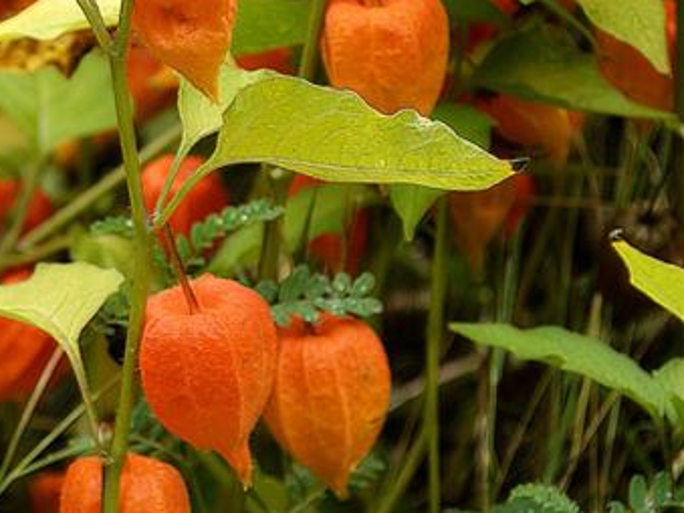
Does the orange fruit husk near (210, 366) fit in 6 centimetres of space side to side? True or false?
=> True
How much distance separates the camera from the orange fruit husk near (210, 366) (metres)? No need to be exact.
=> 0.76 metres
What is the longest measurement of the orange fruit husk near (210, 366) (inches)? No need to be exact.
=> 2 inches
